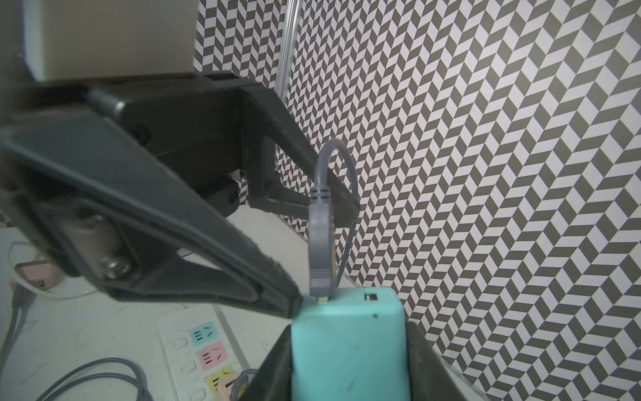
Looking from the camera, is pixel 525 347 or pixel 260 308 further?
pixel 525 347

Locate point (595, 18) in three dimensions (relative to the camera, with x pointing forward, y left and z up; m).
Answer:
(0.321, -0.375, 0.255)

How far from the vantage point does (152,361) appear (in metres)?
0.342

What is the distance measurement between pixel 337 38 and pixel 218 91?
0.636 m

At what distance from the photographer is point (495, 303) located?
0.421 meters

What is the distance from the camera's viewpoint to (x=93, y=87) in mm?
79

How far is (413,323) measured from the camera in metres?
0.091

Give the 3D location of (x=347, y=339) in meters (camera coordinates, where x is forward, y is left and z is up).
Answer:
(0.079, -0.005, -0.043)

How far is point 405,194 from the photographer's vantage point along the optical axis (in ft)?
1.699

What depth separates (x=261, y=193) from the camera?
0.140m

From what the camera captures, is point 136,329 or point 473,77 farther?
point 473,77

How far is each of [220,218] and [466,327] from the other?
53.8 centimetres

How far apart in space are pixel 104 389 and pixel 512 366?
644mm

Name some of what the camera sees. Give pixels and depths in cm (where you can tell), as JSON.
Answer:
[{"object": "teal charger", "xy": [346, 347], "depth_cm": 7.9}, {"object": "grey plug", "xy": [321, 250]}]

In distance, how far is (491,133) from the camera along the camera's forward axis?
409 millimetres

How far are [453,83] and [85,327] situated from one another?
2.458 feet

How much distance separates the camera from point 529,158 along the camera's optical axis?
0.378 m

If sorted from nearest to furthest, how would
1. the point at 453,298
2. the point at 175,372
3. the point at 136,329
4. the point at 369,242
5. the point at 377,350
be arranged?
the point at 377,350
the point at 175,372
the point at 136,329
the point at 453,298
the point at 369,242
